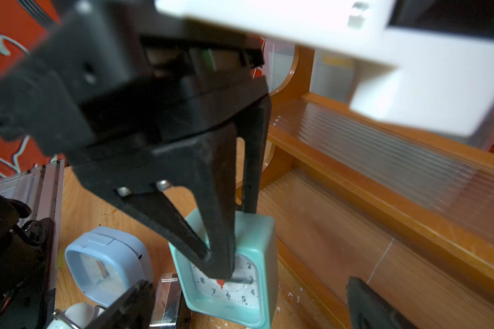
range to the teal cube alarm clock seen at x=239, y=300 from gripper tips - 38 millimetres.
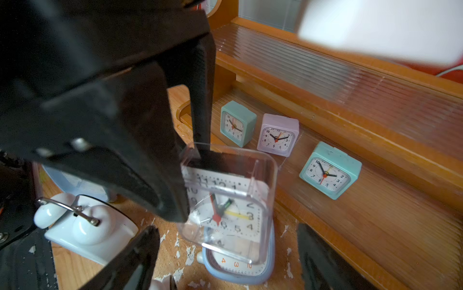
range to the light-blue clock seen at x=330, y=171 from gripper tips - 202 millimetres.
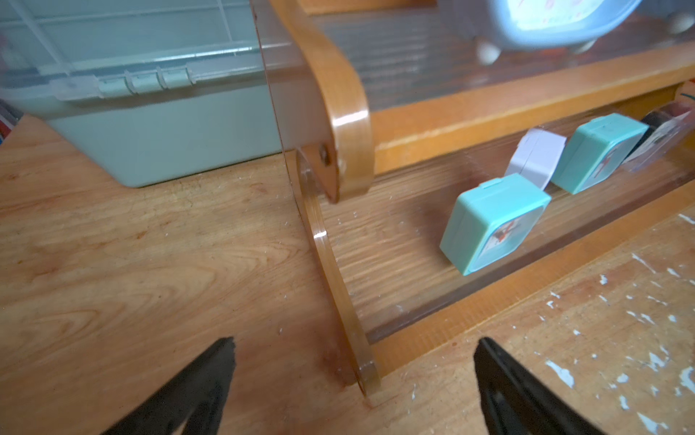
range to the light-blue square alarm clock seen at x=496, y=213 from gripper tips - 122 millimetres.
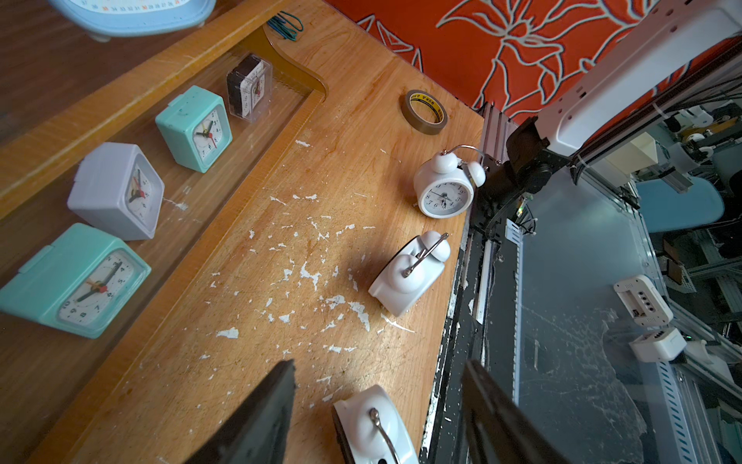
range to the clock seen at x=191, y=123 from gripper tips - 269 millimetres.
